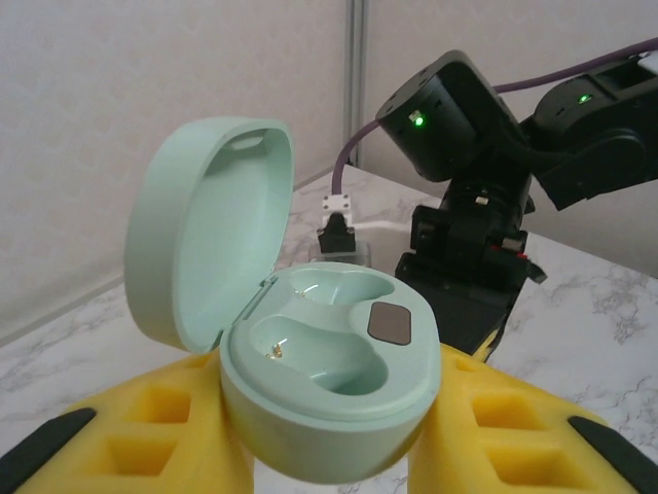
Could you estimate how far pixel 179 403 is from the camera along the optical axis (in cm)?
7.2

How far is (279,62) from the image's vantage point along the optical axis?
72.1 cm

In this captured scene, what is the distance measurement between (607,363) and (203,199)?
0.581 metres

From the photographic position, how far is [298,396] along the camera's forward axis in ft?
0.203

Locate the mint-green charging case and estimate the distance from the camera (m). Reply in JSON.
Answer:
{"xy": [330, 397], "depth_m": 0.062}

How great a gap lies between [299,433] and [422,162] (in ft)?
0.755

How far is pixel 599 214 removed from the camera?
701 millimetres

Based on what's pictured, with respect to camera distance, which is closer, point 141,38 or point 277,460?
point 277,460

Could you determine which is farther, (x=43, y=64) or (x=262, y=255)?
(x=43, y=64)

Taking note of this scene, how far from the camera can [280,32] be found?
0.696m

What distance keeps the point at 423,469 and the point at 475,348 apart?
0.138m

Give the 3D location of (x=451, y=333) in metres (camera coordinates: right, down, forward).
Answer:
(0.063, 0.043, 0.200)

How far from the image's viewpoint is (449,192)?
280 millimetres

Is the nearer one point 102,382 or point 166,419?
point 166,419

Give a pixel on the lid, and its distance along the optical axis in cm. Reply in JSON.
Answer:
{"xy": [206, 237], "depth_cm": 8.1}

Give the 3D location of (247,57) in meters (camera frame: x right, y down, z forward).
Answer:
(-0.130, -0.314, 0.665)

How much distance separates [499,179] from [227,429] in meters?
0.252

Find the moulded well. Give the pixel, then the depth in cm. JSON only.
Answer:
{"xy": [308, 356], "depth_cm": 7.9}

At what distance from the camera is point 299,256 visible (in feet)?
2.187

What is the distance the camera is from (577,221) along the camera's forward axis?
73.2 centimetres
